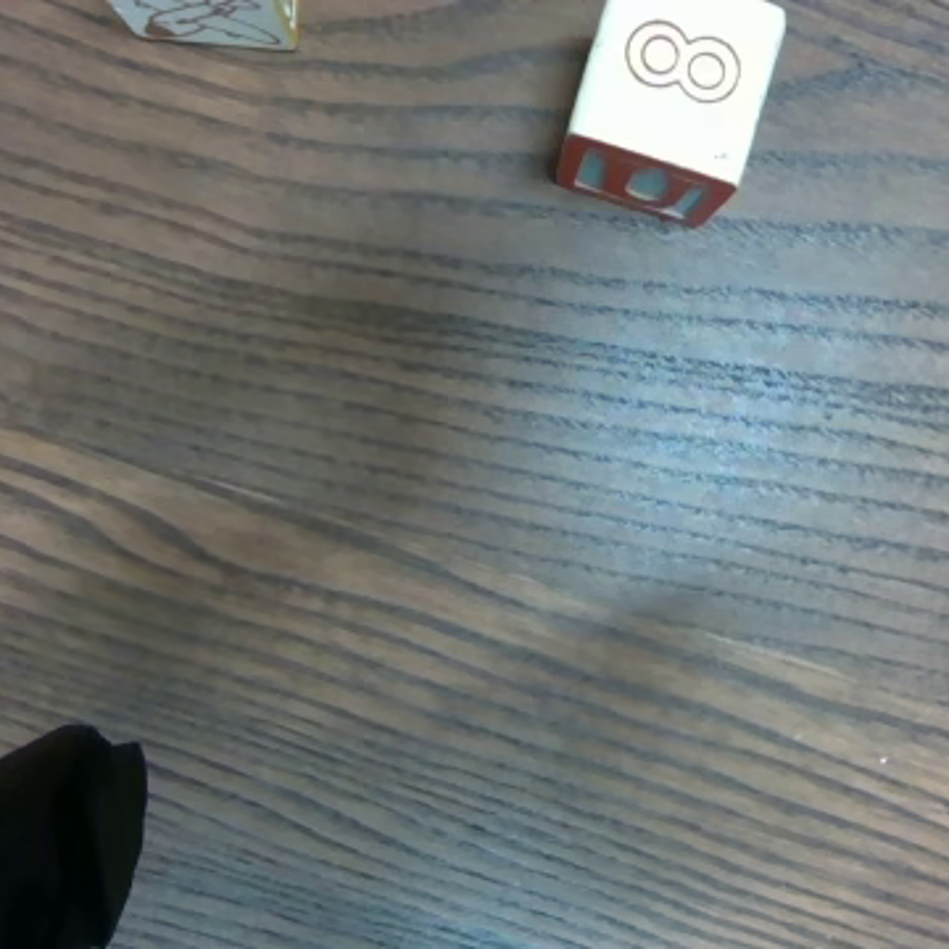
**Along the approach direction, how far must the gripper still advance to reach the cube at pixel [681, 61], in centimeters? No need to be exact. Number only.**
8

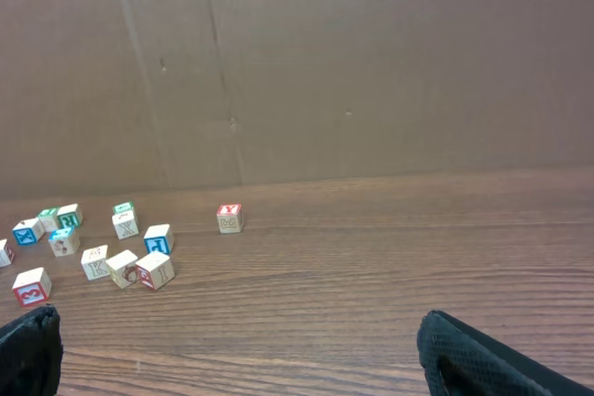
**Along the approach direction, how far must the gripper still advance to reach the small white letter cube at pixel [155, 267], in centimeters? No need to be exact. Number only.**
27

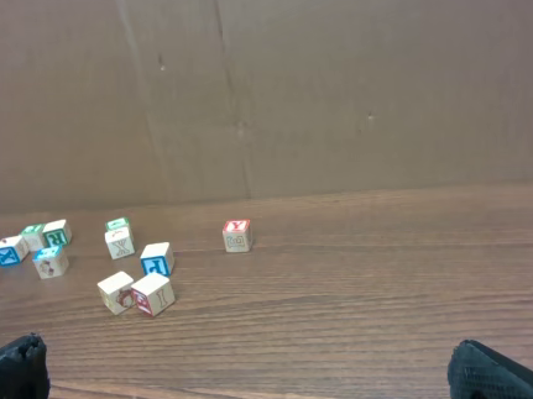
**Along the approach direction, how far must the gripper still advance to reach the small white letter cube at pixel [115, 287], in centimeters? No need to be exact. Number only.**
28

